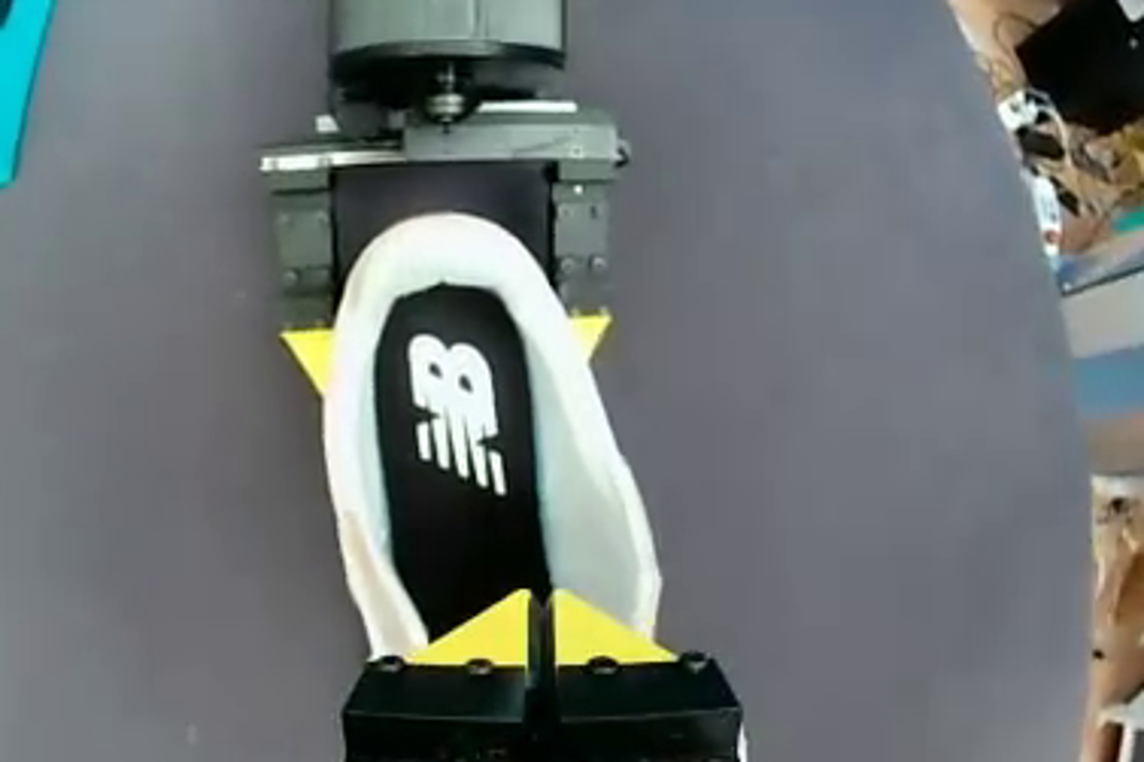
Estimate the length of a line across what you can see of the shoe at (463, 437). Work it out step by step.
Physical span ~ 8.6 cm
Endpoints: (324, 463), (605, 412)
Span in the image = sqrt((605 - 324)**2 + (463 - 412)**2) = 286 px
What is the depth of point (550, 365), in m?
0.197
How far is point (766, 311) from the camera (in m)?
0.302
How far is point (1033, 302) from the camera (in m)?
0.337
